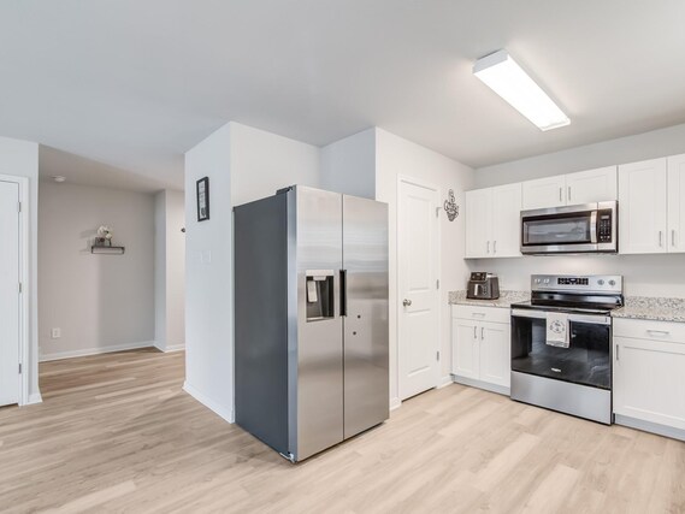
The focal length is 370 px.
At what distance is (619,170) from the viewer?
10.2 ft

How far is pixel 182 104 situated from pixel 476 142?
2607 millimetres

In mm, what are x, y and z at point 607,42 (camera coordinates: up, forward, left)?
(1151, 1952, -1422)

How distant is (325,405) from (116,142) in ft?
10.1

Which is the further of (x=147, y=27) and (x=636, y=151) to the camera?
(x=636, y=151)

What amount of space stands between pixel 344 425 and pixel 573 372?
1984 mm

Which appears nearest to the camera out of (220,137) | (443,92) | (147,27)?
(147,27)

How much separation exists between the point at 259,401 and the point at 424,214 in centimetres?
227

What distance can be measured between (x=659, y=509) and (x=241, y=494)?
2.24 metres

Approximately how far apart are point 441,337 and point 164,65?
3.30 m

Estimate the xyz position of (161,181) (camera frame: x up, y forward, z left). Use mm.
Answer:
(1032, 4997, 2456)

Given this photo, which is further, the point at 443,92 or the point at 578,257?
the point at 578,257

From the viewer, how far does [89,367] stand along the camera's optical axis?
465 centimetres

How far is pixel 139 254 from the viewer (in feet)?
19.0

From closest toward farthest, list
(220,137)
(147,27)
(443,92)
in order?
(147,27) < (443,92) < (220,137)

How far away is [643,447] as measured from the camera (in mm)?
2543

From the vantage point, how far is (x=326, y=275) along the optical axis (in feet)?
8.35

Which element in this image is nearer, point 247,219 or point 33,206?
point 247,219

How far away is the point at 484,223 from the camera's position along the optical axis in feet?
13.3

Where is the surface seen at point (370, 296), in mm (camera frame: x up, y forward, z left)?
(-310, 2860, -217)

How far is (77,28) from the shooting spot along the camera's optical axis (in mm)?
1819

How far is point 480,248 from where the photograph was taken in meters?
4.07

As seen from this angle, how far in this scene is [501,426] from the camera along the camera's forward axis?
2.88 m
